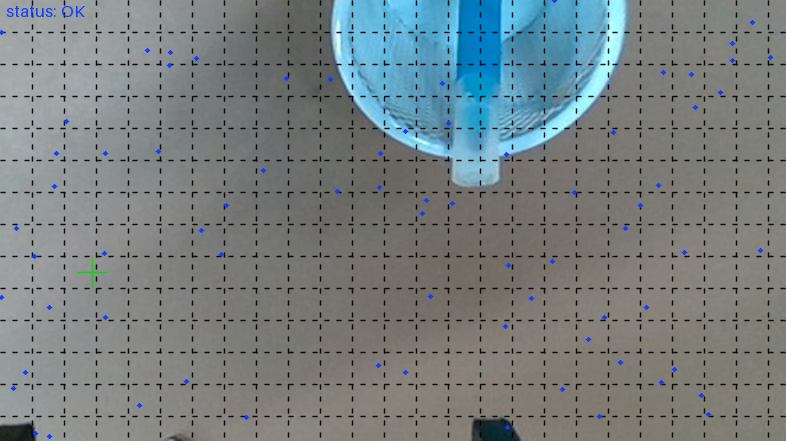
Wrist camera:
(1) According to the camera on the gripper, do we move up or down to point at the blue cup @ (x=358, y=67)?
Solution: Up.
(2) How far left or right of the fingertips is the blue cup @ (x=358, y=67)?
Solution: Right by 30 millimetres.
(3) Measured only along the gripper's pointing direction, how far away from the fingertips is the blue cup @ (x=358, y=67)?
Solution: 102 millimetres.
